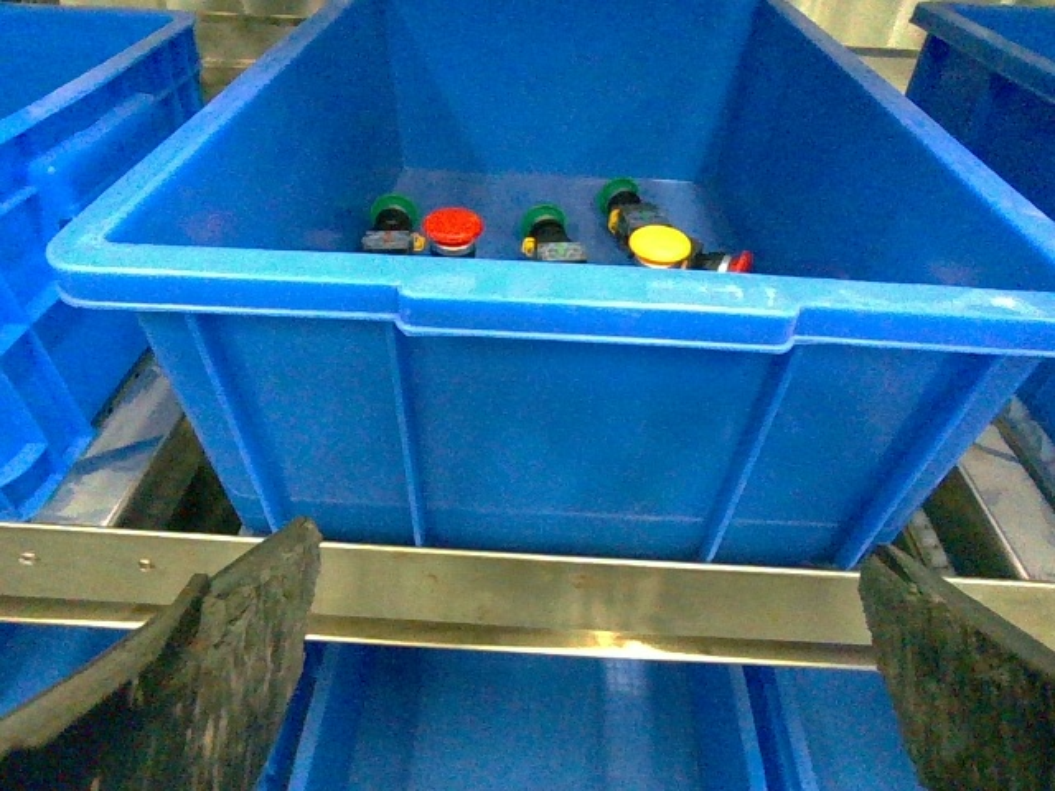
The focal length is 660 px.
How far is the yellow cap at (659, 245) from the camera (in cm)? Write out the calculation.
Physical span ~ 4.7 cm
Opposite edges: (628, 242), (690, 249)
Span in the image = sqrt((690 - 628)**2 + (249 - 242)**2) = 62 px
Depth = focal length * physical span / span in the image = 660 * 4.7 / 62 = 50.0 cm
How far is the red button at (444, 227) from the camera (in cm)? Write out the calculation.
Physical span ~ 4.7 cm
Opposite edges: (422, 227), (483, 227)
Span in the image = 483 - 422 = 61 px
Depth = focal length * physical span / span in the image = 660 * 4.7 / 61 = 50.9 cm
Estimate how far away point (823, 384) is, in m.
0.225
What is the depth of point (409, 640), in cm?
30.9
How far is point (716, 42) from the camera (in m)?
0.563
